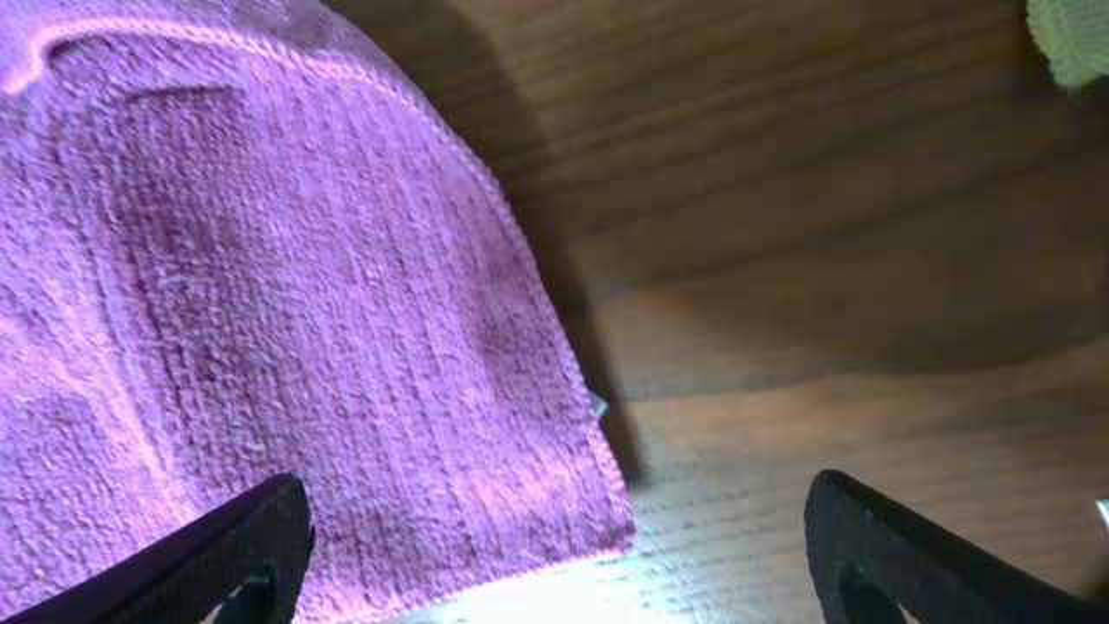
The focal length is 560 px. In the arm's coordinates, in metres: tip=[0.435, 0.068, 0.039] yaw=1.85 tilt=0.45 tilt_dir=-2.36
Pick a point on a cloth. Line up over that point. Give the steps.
Cloth: at (279, 312)
Spot straight below the gripper: (584, 455)
Gap right in the picture ≈ -0.079 m
Gap up in the picture ≈ 0.032 m
Picture right, in the arm's axes = (cos(yaw), sin(yaw)) = (cos(1.85), sin(1.85)) = (-0.276, 0.961)
Picture up, in the arm's axes = (-sin(yaw), cos(yaw)) = (-0.961, -0.276)
Move = gap right · picture right + gap up · picture up = -0.079 · (-0.276, 0.961) + 0.032 · (-0.961, -0.276) = (-0.009, -0.085) m
Goal = tip + move = (0.435, 0.068) + (-0.009, -0.085) = (0.426, -0.017) m
Length of the move = √((-0.009)² + (-0.085)²) = 0.085 m
Lined up before moving (within 0.02 m)? 0.085 ≥ 0.02, so no
